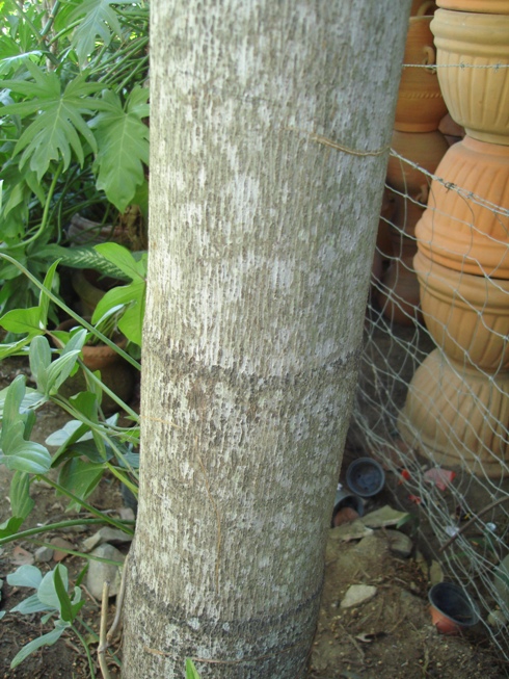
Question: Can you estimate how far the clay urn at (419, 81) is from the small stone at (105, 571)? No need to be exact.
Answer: about 4ft

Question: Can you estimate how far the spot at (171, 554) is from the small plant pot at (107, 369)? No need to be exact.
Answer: about 3ft

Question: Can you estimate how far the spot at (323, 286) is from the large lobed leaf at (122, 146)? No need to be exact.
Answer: about 3ft

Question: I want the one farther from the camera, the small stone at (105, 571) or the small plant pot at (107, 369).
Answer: the small plant pot

